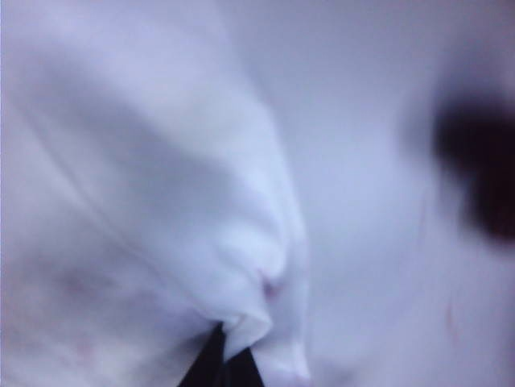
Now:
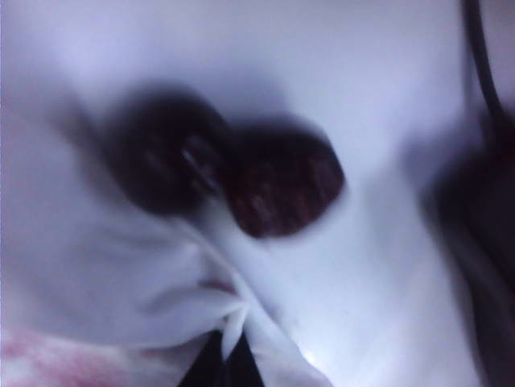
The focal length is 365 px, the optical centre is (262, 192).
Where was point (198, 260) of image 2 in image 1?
[416, 234]
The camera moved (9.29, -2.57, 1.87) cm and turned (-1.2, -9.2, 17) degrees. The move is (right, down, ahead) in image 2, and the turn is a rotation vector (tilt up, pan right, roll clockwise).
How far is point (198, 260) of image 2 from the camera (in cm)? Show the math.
Match in image 1: (416, 234)
Lens distortion: small
Corrected for the turn = (416, 234) rotated by (1.2, 9.2, -17) degrees = (495, 170)
Shift in x = 495 - 198 = 297 px
Pixels from centre = 495 - 262 = 233 px
Depth = (focal length × move right - pixels from centre × move ahead) / shift = (365 × 9.29 - 233 × 1.87) / 297 = (3390.85 - 435.71) / 297 = 2955.14 / 297 = 9.9 cm
